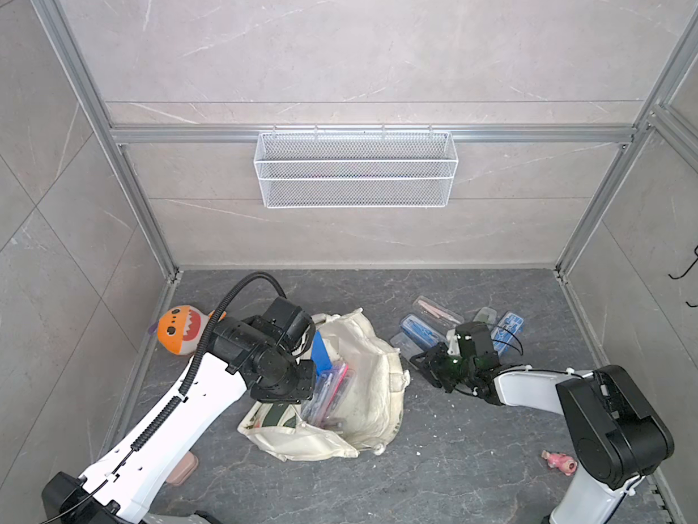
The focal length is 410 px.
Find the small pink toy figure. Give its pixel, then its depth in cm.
(561, 462), 84.2 cm
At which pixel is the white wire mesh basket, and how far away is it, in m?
(352, 174), 1.024 m
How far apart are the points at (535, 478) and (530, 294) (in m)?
0.52
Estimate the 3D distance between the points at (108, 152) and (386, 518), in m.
1.00
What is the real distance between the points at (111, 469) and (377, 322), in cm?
76.9
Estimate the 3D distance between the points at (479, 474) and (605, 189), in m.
0.77
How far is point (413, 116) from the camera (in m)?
0.92
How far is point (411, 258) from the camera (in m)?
1.25
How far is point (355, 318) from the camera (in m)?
0.81
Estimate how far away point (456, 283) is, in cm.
120.4
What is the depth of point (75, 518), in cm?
43.2
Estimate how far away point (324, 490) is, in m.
0.83
